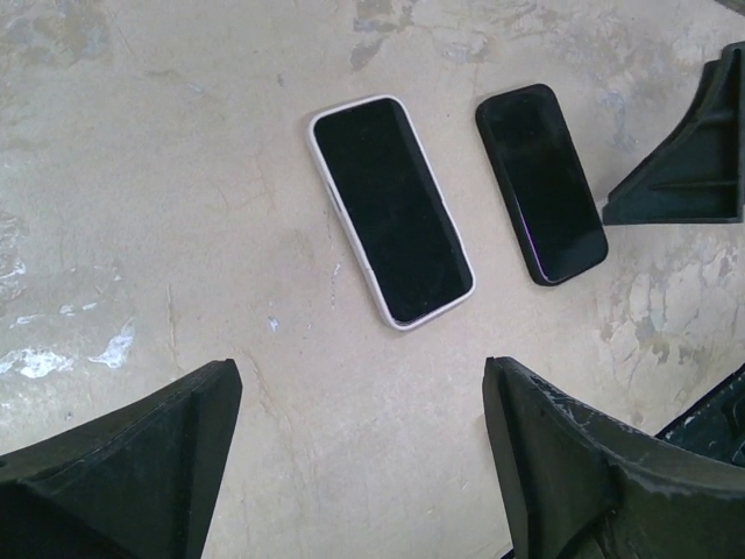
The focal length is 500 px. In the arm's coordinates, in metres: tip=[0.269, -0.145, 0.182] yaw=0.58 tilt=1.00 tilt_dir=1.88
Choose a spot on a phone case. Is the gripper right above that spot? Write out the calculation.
Phone case: at (424, 319)
Going straight down, the gripper lands at: (268, 354)
Gap right in the image ≈ 0.101 m
Gap up in the image ≈ 0.022 m
Image right, in the arm's axes = (cos(yaw), sin(yaw)) = (cos(0.58), sin(0.58)) = (0.836, 0.548)
Image up, in the arm's axes = (-sin(yaw), cos(yaw)) = (-0.548, 0.836)
Move = gap right * image right + gap up * image up = 0.101 * (0.836, 0.548) + 0.022 * (-0.548, 0.836) = (0.072, 0.074) m
Target = tip + move = (0.269, -0.145) + (0.072, 0.074) = (0.341, -0.071) m
Distance to move = sqrt(0.072^2 + 0.074^2) = 0.103 m
Lined up (within 0.02 m)? 0.103 >= 0.02, so no
